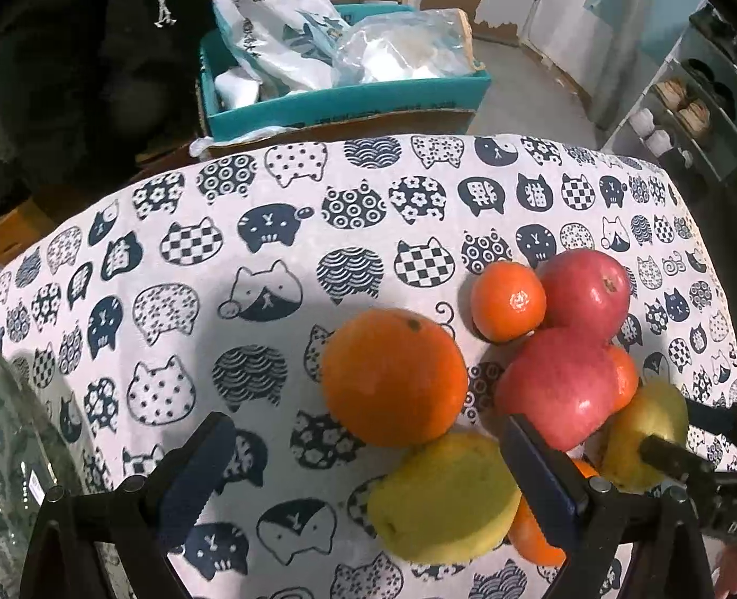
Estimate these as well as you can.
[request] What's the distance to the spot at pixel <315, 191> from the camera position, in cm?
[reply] 20.7 cm
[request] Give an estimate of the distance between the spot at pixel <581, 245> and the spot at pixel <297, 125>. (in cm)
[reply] 30.4 cm
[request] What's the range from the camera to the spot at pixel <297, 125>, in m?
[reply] 0.312 m
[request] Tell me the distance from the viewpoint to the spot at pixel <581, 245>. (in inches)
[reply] 9.2 in
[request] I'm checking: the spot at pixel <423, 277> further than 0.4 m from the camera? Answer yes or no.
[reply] no
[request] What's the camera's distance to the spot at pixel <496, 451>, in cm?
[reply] 12.6 cm
